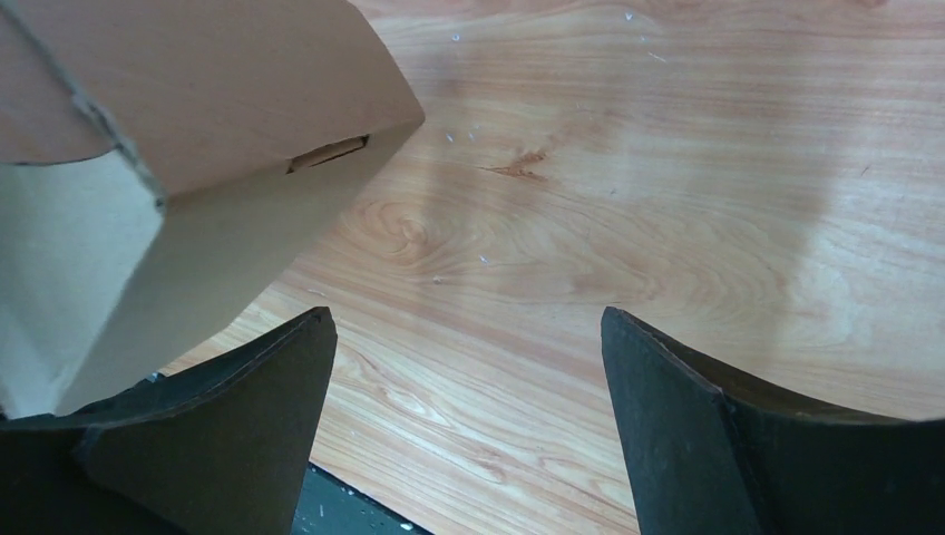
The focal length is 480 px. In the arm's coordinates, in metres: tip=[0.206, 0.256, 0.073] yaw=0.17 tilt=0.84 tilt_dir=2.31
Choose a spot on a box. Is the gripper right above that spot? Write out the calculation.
Box: pixel (202, 100)
Where the gripper would land: (530, 282)
Gap right in the image ~ -0.018 m
Gap up in the image ~ 0.061 m
Image right, in the arm's axes = (cos(yaw), sin(yaw)) = (cos(0.17), sin(0.17)) = (0.986, 0.169)
Image up, in the arm's axes = (-sin(yaw), cos(yaw)) = (-0.169, 0.986)
Move = gap right * image right + gap up * image up = -0.018 * (0.986, 0.169) + 0.061 * (-0.169, 0.986) = (-0.028, 0.057) m
Goal = tip + move = (0.206, 0.256) + (-0.028, 0.057) = (0.178, 0.313) m
Distance to move = sqrt((-0.028)**2 + 0.057**2) = 0.064 m
Lined up (within 0.02 m)? 0.064 >= 0.02, so no
